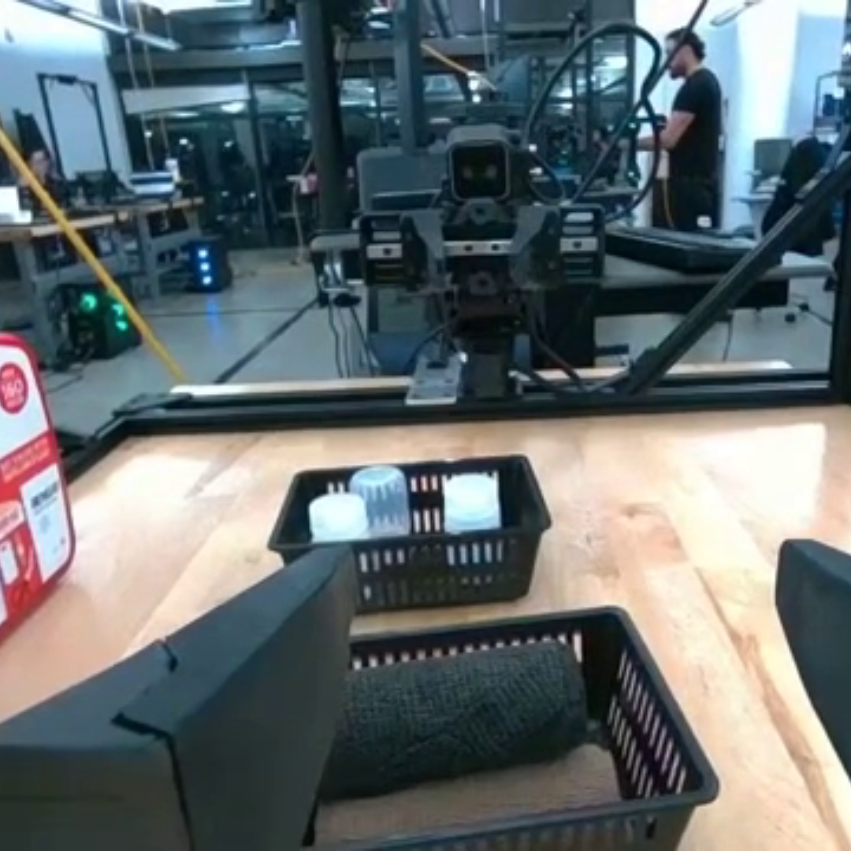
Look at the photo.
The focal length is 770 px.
Q1. For alignment with the cloth located at (568,783), would you move the gripper left or right? Return JSON.
A1. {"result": "right"}

Q2. wrist cam says up or down from the tool axis for the cloth located at (568,783)? Return JSON.
A2. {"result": "down"}

Q3. how much further forward from the fingertips to the cloth located at (568,783)
Answer in centimeters. No need to be exact. Return JSON.
A3. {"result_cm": 15}

